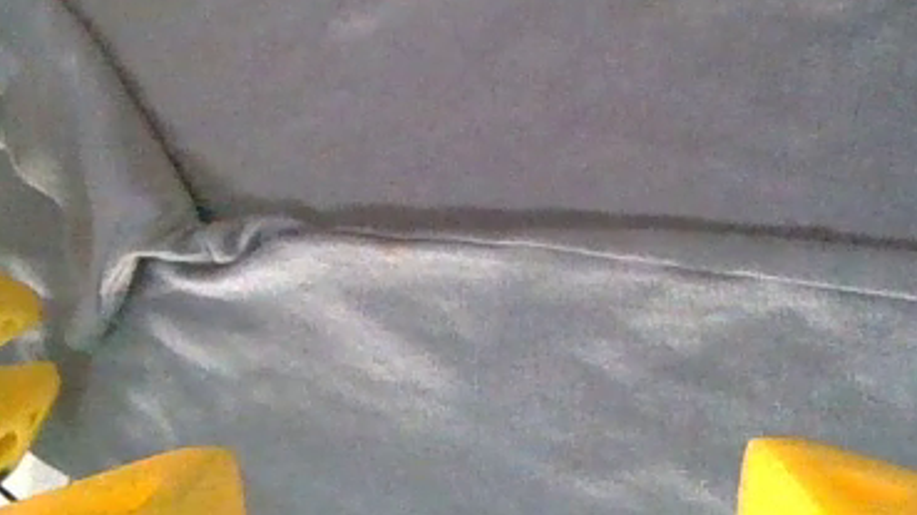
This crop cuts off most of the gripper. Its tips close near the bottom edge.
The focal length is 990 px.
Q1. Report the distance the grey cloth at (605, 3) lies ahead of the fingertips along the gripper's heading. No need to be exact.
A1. roughly 147 mm

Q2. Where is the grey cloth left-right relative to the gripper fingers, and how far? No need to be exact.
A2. right by 29 mm

